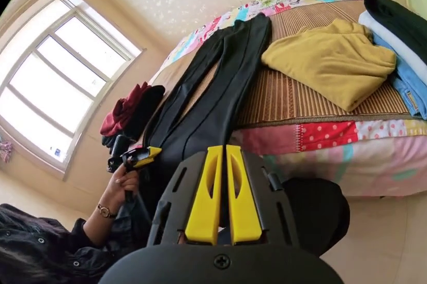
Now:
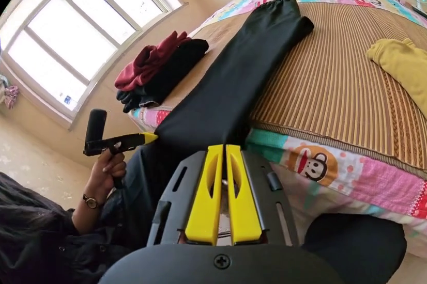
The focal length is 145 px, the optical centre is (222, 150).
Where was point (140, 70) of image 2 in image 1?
[118, 118]
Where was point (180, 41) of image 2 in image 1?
[143, 90]
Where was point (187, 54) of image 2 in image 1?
[151, 98]
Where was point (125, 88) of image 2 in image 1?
[109, 133]
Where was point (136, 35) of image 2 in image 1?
[107, 86]
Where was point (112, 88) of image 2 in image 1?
[96, 137]
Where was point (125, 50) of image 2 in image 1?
[100, 102]
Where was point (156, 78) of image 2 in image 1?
[131, 122]
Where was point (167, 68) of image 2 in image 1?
[137, 113]
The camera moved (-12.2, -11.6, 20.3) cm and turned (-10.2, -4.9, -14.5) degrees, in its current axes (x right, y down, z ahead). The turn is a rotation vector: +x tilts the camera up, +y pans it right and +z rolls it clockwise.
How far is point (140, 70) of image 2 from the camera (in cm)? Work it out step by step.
Same point in image 1: (118, 118)
Lens distortion: too large to triangulate
Depth ≈ 53.7 cm
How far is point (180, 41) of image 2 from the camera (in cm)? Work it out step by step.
Same point in image 1: (143, 90)
Lens distortion: too large to triangulate
Depth ≈ 62.1 cm
